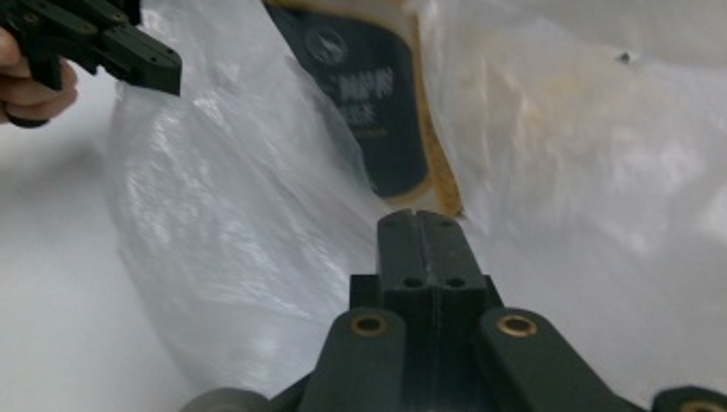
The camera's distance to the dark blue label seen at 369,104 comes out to 0.158 m.
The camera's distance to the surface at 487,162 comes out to 0.235 m.
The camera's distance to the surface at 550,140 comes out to 0.233 m.
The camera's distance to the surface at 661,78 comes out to 0.246 m.
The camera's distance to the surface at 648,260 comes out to 0.179 m.
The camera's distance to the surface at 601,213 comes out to 0.201 m.
